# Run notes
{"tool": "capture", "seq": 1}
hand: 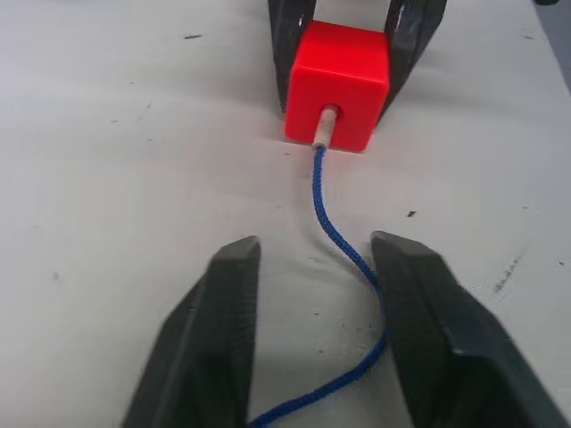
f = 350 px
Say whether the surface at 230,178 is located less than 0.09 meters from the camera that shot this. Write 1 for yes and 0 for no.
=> 0
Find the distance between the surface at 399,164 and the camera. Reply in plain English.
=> Estimated at 0.119 meters.
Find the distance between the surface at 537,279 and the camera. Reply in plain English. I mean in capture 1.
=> About 0.100 meters.
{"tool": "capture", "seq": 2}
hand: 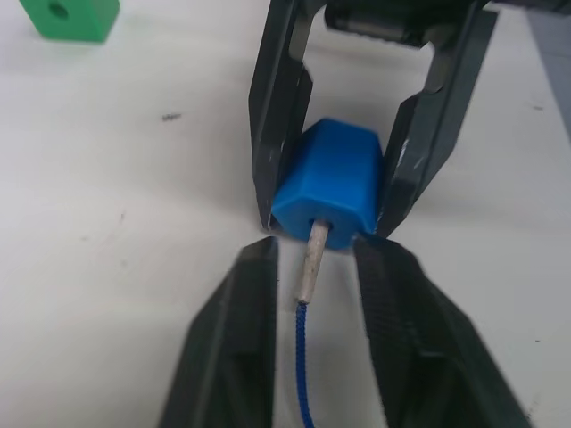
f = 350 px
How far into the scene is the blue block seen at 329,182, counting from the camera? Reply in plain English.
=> Somewhere near 0.097 meters.
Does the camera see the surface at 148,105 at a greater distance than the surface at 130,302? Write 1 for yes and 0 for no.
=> 1
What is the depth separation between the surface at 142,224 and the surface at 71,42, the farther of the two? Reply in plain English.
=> It's 0.045 meters deeper.
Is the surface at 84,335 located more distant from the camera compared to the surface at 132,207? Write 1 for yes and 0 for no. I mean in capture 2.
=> 0
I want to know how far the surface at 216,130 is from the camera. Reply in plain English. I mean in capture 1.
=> Depth: 0.123 meters.
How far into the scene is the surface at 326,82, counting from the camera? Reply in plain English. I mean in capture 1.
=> 0.100 meters from the camera.
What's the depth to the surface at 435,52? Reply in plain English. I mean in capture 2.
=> 0.102 meters, roughly.
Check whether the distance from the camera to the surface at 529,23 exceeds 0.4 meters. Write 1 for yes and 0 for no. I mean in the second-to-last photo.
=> 0
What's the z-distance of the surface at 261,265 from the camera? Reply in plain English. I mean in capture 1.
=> About 0.098 meters from the camera.
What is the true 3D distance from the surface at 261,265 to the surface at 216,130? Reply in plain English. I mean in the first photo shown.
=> I get 0.053 meters.
